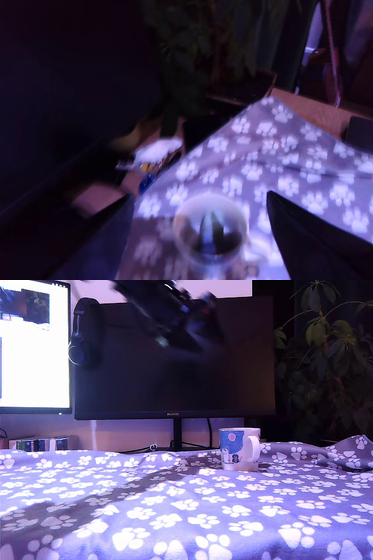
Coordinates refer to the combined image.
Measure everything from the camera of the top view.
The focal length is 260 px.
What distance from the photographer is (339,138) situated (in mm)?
460

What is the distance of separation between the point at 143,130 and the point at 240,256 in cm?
30.5

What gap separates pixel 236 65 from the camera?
1.520ft

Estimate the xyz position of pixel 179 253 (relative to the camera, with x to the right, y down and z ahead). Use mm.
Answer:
(-12, 145, 345)

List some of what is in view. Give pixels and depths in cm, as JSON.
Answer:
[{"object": "coffee cup", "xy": [210, 232], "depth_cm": 32.2}]

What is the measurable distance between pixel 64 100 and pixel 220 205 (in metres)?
0.21

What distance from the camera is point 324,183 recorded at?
0.40 m

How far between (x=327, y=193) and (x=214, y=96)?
0.25 meters

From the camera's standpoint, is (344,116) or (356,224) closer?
(356,224)

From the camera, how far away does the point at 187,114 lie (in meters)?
0.49

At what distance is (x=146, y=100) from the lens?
1.197ft

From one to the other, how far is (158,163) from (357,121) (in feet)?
1.14

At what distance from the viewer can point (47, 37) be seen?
8.81 inches

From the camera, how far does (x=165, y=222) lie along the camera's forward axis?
0.37 m

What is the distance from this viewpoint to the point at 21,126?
9.47 inches

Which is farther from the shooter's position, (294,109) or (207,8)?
(294,109)

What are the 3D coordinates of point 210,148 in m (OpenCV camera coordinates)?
(0.035, 0.010, 0.407)

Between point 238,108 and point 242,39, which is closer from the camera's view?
point 242,39
